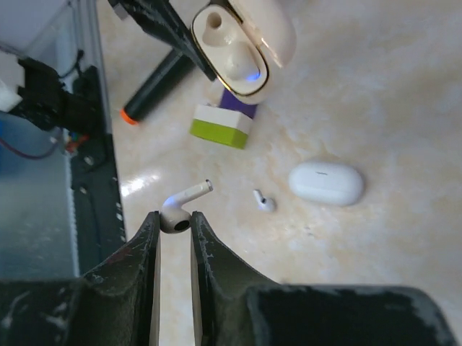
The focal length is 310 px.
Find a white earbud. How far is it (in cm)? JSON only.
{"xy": [266, 203], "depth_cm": 33.5}
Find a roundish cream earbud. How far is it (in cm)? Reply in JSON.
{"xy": [241, 66], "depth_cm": 14.4}
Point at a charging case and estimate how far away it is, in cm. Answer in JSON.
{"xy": [243, 34], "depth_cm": 14.4}
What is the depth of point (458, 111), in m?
0.260
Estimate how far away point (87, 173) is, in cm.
54.9
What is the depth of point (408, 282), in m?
0.265
